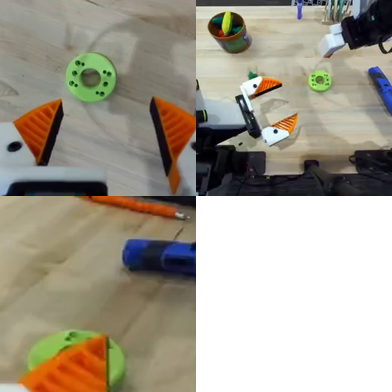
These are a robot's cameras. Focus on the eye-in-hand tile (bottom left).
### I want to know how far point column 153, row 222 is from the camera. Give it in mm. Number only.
729

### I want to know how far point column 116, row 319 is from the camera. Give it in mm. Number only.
498

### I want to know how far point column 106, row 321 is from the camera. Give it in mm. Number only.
495

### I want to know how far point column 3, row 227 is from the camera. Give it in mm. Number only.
692

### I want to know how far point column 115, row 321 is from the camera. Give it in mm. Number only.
496

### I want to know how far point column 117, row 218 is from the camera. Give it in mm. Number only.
738

